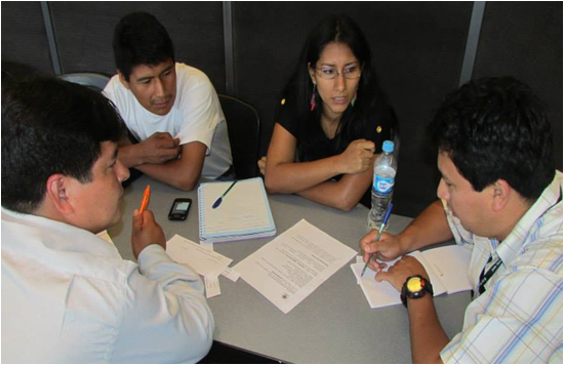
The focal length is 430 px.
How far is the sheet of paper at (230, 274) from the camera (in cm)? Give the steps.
Opposite edges: (224, 270), (239, 278)
True span across the view ≈ 5.4 cm
Apparent span = sqrt((239 - 224)^2 + (278 - 270)^2) = 17 px
Distance from the camera = focal length * true span / apparent span = 430 * 5.4 / 17 = 136.6 cm
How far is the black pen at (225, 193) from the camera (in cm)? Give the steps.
Opposite edges: (234, 180), (213, 208)
True span across the view ≈ 13.5 cm
Apparent span = sqrt((234 - 213)^2 + (208 - 180)^2) = 35 px
Distance from the camera = focal length * true span / apparent span = 430 * 13.5 / 35 = 165.9 cm
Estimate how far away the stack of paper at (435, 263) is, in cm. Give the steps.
Opposite edges: (352, 270), (470, 256)
True span across the view ≈ 37.2 cm
Apparent span = sqrt((470 - 352)^2 + (270 - 256)^2) = 119 px
Distance from the camera = focal length * true span / apparent span = 430 * 37.2 / 119 = 134.4 cm
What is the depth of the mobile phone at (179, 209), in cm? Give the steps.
Opposite edges: (168, 219), (191, 199)
True span across the view ≈ 11.5 cm
Apparent span = sqrt((191 - 168)^2 + (219 - 199)^2) = 30 px
Distance from the camera = focal length * true span / apparent span = 430 * 11.5 / 30 = 164.8 cm
